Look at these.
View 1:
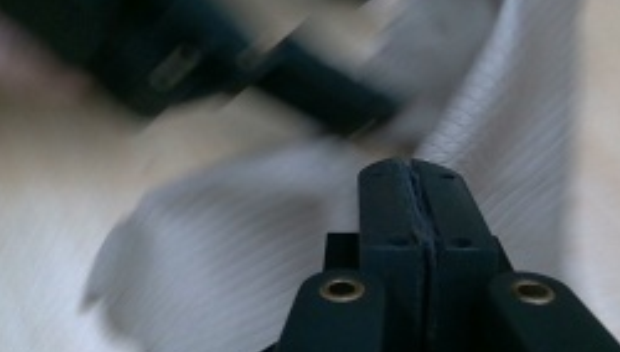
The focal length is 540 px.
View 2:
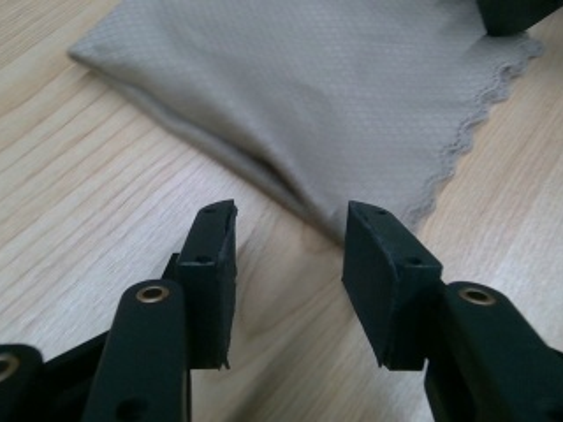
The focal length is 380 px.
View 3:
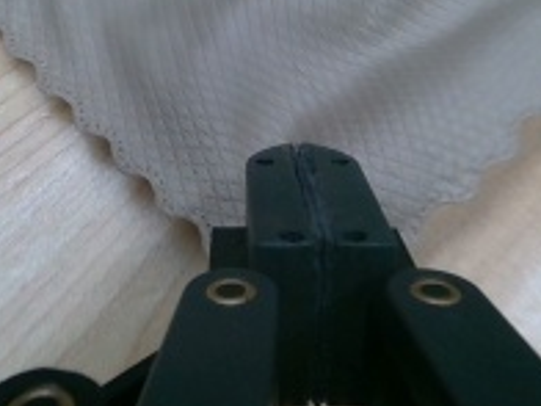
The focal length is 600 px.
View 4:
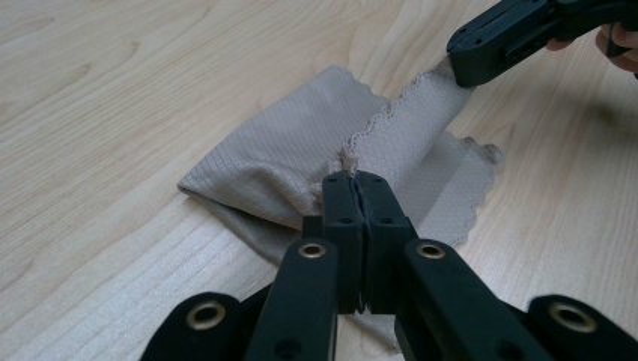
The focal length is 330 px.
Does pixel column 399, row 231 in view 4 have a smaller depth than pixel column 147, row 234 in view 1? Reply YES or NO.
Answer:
YES
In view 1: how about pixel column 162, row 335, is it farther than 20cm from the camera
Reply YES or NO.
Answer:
NO
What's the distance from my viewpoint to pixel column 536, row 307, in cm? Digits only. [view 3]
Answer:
12.9
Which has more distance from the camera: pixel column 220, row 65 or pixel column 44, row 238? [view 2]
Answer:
pixel column 220, row 65
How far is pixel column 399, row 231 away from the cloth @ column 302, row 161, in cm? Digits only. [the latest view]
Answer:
10.0
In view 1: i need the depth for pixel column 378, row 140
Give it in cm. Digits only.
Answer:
16.0
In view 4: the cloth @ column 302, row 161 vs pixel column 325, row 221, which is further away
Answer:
cloth @ column 302, row 161
